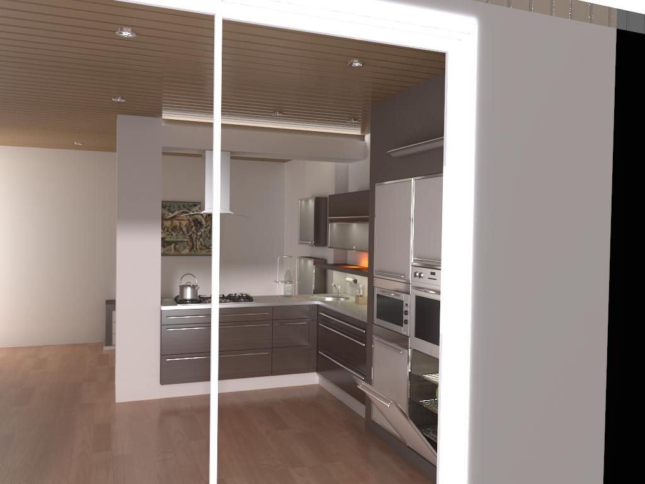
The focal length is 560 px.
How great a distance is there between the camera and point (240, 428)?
15.2 ft

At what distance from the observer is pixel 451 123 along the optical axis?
2.53m

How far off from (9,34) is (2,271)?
5334 mm

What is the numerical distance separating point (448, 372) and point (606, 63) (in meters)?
1.73

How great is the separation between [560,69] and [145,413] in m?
4.26

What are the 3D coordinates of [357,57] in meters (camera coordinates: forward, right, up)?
(3.34, 0.21, 1.11)

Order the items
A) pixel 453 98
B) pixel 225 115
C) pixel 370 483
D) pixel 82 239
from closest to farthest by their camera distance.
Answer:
pixel 453 98 → pixel 370 483 → pixel 225 115 → pixel 82 239

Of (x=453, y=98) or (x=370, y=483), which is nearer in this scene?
(x=453, y=98)

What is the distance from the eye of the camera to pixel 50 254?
7.68 m

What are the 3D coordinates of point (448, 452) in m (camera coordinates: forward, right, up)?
(2.58, 0.58, -0.97)

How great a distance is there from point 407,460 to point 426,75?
2711 mm

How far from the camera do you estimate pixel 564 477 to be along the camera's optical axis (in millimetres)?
2768

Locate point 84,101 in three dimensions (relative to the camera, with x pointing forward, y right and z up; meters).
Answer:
(4.66, -1.98, 1.17)

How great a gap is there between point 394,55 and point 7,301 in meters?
6.55

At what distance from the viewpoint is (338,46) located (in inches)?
124

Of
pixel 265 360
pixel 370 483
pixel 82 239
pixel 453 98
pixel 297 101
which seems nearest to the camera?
pixel 453 98

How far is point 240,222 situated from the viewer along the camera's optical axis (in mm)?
8622

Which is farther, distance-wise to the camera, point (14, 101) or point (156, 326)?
point (156, 326)

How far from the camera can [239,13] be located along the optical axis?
2.17 m

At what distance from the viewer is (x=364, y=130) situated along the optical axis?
19.2 feet

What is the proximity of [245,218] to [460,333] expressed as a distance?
641 cm

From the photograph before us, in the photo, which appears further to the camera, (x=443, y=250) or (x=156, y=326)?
(x=156, y=326)

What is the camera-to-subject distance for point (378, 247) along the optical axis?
14.8 ft
